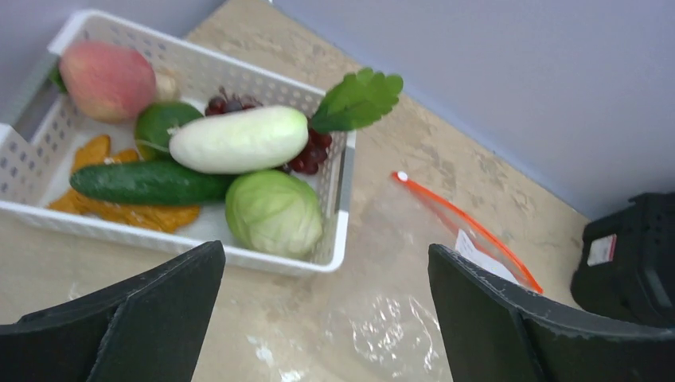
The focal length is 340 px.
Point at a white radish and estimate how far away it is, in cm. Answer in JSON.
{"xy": [239, 142], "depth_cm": 31.3}
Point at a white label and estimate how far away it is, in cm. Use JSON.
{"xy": [601, 255], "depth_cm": 53.7}
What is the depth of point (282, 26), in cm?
54.0
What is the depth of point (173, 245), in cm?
30.2
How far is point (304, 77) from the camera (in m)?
0.514
